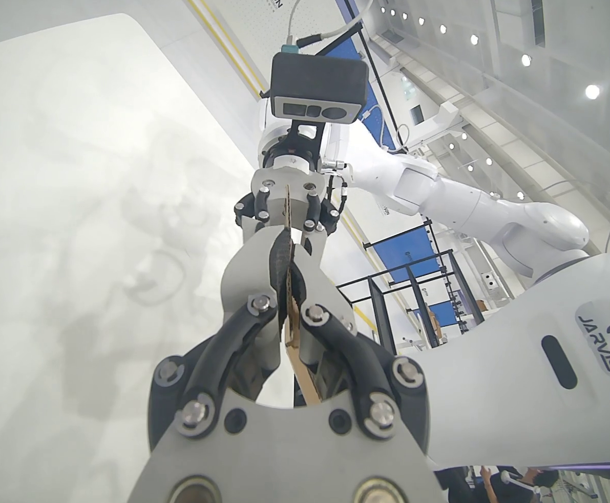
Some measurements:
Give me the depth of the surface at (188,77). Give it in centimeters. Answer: It's about 164.3 cm away.
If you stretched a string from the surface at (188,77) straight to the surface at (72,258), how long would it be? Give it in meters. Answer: About 1.999 m, straight-line.
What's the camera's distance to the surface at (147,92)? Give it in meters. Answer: It's about 0.367 m away.
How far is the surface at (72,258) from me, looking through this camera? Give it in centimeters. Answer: The depth is 21.1 cm.
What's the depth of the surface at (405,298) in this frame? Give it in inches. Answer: Around 178.3 in.
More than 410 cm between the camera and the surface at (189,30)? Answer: Nope.
